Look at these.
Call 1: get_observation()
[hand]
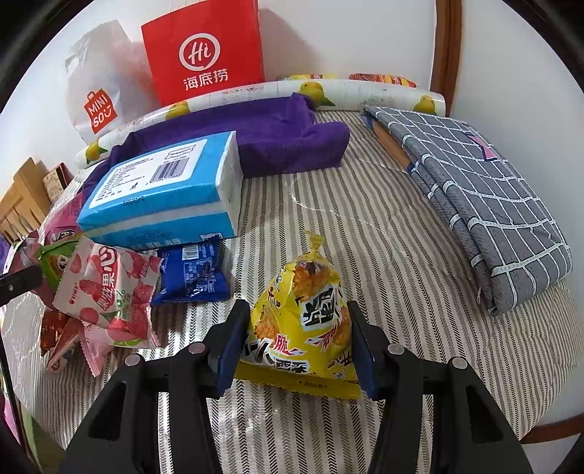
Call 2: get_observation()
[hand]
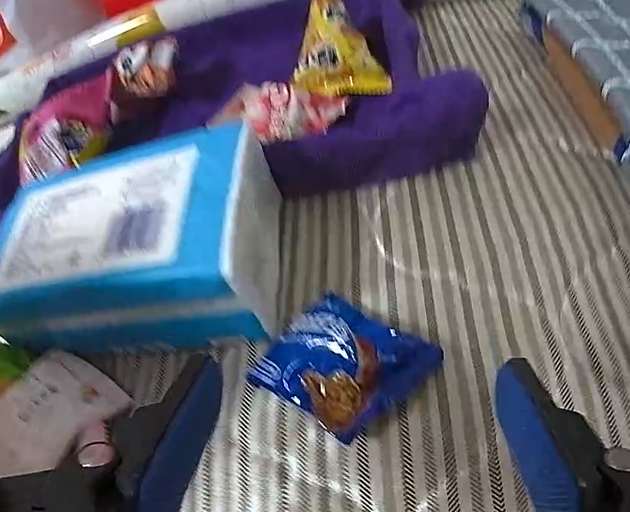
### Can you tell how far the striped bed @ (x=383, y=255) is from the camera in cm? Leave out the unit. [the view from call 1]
16.0

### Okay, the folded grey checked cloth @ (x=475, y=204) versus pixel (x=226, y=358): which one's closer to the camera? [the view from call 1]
pixel (x=226, y=358)

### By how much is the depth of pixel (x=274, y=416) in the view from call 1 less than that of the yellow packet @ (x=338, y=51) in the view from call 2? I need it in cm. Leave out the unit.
18.0

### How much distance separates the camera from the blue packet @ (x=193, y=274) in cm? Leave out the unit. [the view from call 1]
13.1

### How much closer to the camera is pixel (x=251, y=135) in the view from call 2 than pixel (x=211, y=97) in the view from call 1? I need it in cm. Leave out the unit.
10.7

